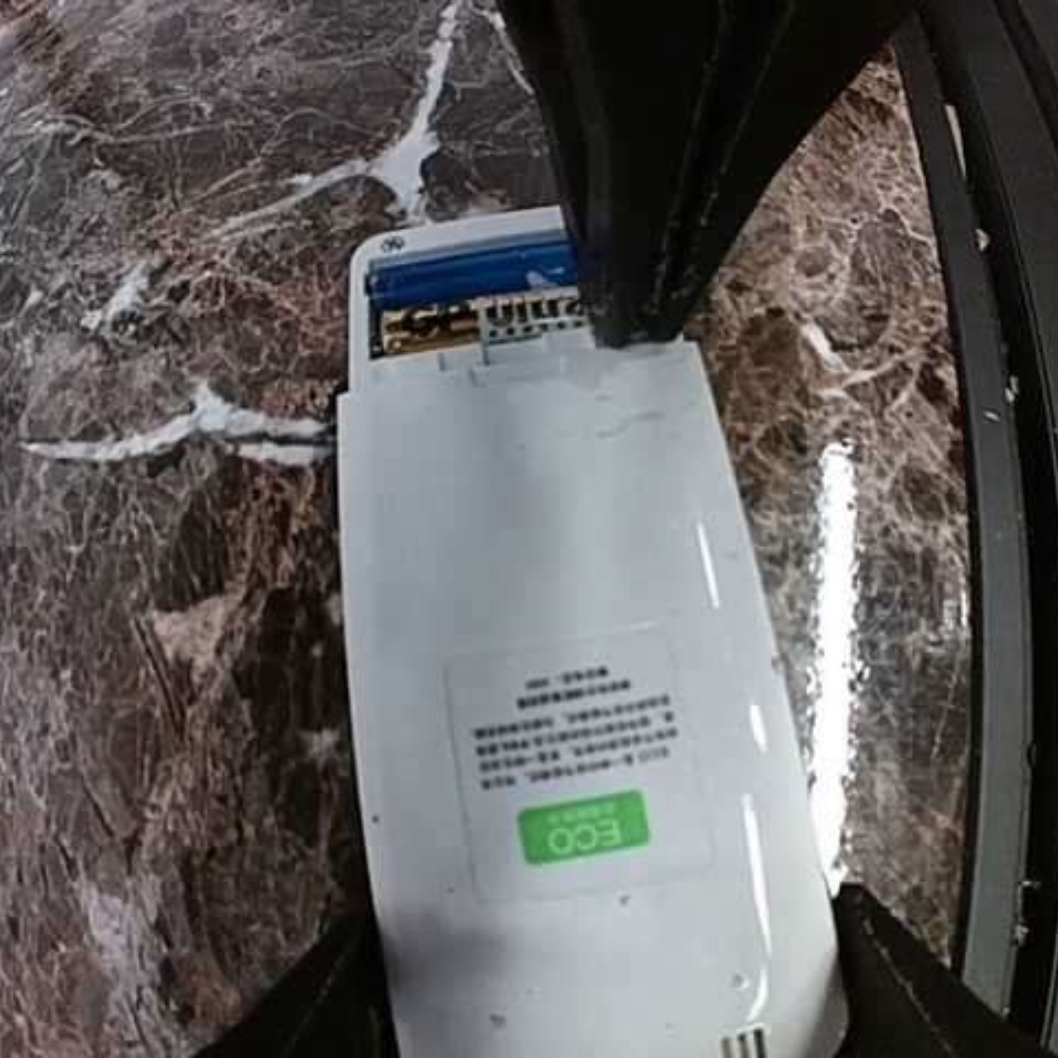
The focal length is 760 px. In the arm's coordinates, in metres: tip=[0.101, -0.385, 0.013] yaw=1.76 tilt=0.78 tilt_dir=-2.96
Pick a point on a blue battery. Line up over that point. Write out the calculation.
Blue battery: at (470, 281)
Spot straight below the gripper: (612, 932)
Gap right in the picture ≈ -0.021 m
Gap up in the picture ≈ 0.097 m
Picture right, in the arm's axes = (cos(yaw), sin(yaw)) = (cos(1.76), sin(1.76)) = (-0.188, 0.982)
Picture up, in the arm's axes = (-sin(yaw), cos(yaw)) = (-0.982, -0.188)
Move = gap right × picture right + gap up × picture up = -0.021 × (-0.188, 0.982) + 0.097 × (-0.982, -0.188) = (-0.091, -0.039) m
New position = tip + move = (0.101, -0.385) + (-0.091, -0.039) = (0.010, -0.424) m
Length of the move = √((-0.091)² + (-0.039)²) = 0.099 m
Lined up before moving (within 0.02 m)? 0.099 ≥ 0.02, so no
